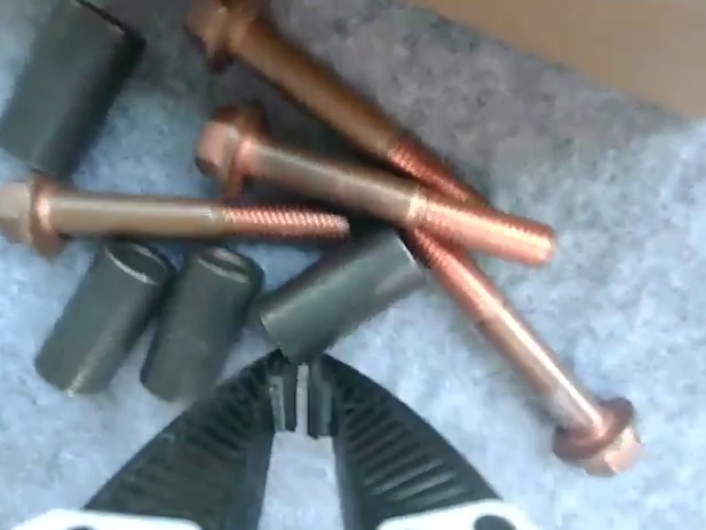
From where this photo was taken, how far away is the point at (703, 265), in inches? approx. 4.6 inches
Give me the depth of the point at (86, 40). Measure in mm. approx. 110 millimeters
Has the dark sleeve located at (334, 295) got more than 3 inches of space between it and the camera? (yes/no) yes
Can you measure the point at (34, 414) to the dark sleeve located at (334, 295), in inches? approx. 3.4 inches
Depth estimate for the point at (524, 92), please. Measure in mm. approx. 111 millimeters
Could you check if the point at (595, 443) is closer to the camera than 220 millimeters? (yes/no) yes
